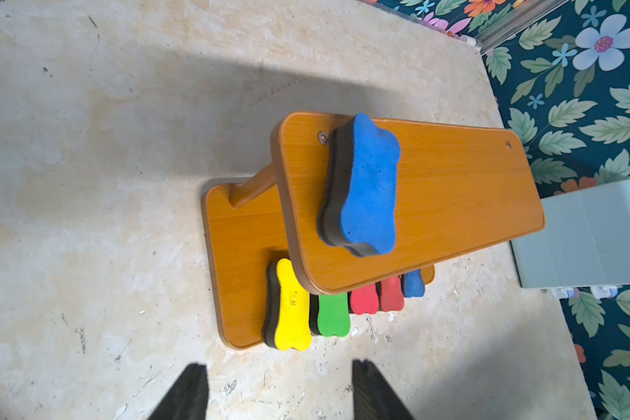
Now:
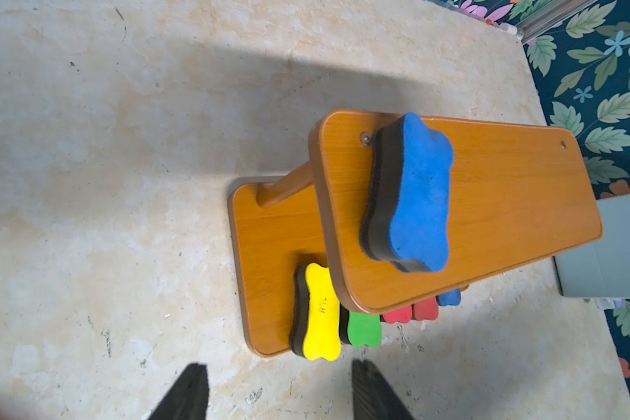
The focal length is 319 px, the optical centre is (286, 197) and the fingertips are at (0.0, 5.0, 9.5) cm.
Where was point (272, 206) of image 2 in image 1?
[244, 205]
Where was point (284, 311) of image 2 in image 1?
[257, 305]
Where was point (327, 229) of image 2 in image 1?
[287, 218]
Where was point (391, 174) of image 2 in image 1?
[344, 168]
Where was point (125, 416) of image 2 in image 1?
[100, 411]
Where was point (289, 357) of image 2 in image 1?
[262, 349]
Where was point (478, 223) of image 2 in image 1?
[429, 214]
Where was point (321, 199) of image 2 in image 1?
[282, 191]
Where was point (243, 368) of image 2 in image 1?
[218, 361]
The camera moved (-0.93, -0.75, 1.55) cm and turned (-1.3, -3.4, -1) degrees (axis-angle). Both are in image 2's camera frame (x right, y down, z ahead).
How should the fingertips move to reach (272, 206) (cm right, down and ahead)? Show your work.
Match in image 1: (244, 205)
Lens distortion: small
With the camera's turn undone = (244, 205) rotated by (1.3, 3.4, 1) degrees = (263, 197)
Parallax in x = 263 − 272 = -9 px, too small to triangulate
Depth by eye ≈ 29.2 cm
Right of the camera = (x − centre x) × depth / focal length = (272 − 286) × 29.2 / 319 = -1.3 cm
Down from the camera = (y − centre y) × depth / focal length = (206 − 197) × 29.2 / 319 = 0.8 cm
Offset = (right, down, depth) − fingertips = (-1.3, 0.8, 29.2) − (0.0, 5.0, 9.5) = (-1.3, -4.2, 19.7) cm
Between the fingers? no
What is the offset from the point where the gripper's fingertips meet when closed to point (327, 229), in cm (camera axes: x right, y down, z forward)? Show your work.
Match in image 1: (287, 218)
Lens distortion: small
With the camera's turn undone = (287, 218) rotated by (1.3, 3.4, 1) degrees = (306, 211)
Parallax in x = 306 − 327 = -21 px
Pixels from centre = 306 − 286 = 20 px
Depth = (focal length × move right − pixels from centre × move ahead) / parallax = (319 × (-0.93) − 20 × 1.55) / (-21) = (-296.67 − 31) / (-21) = -327.67 / (-21) = 15.6 cm
Right of the camera = (x − centre x) × depth / focal length = (327 − 286) × 15.6 / 319 = 2.0 cm
Down from the camera = (y − centre y) × depth / focal length = (229 − 197) × 15.6 / 319 = 1.6 cm
Offset = (right, down, depth) − fingertips = (2.0, 1.6, 15.6) − (0.0, 5.0, 9.5) = (2.0, -3.4, 6.1) cm
Between the fingers? no
